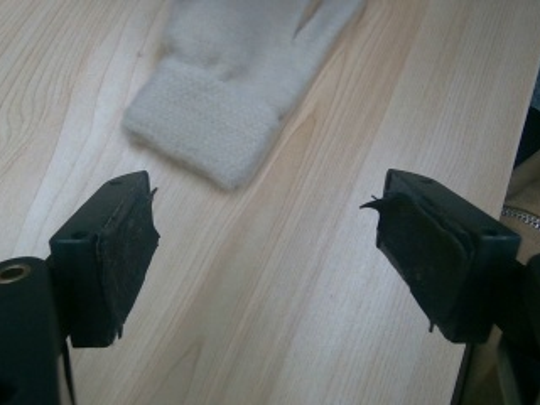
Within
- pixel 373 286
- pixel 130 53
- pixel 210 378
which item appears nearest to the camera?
pixel 210 378

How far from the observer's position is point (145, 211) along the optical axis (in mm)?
95

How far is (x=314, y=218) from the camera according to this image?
20.5cm

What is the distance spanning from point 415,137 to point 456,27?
91mm

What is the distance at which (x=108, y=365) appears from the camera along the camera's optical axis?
0.561ft

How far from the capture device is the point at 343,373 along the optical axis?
0.604ft

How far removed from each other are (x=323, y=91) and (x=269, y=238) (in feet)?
0.32

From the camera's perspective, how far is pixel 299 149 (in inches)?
8.46

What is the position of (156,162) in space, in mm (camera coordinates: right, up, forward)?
(-64, 22, 202)

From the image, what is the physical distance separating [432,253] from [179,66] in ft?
0.55

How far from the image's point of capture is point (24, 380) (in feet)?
0.15

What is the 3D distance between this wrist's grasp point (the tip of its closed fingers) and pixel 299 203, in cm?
10.0

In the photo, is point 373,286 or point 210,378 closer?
point 210,378

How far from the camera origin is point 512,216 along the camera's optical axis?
233 mm

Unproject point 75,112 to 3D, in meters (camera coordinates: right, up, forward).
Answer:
(-0.114, 0.053, 0.205)

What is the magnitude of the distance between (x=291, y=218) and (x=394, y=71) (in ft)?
0.39

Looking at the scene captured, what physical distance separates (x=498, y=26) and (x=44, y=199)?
1.010 feet

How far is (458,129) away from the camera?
0.758 feet

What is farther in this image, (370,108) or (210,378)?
(370,108)

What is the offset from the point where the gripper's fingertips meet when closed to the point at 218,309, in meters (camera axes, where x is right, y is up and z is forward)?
(-0.023, -0.059, 0.077)

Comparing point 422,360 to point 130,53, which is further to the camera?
point 130,53

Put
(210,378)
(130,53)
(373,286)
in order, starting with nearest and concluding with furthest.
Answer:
(210,378)
(373,286)
(130,53)

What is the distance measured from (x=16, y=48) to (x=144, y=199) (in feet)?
0.64

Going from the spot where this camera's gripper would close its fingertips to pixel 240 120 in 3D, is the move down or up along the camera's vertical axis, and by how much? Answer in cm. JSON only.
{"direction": "up", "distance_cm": 4.1}

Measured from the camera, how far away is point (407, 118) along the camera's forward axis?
0.752 ft

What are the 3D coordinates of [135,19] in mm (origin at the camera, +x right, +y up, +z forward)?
(-86, 117, 228)

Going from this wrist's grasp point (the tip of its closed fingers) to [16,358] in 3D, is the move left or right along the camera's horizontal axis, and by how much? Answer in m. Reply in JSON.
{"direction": "left", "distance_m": 0.032}
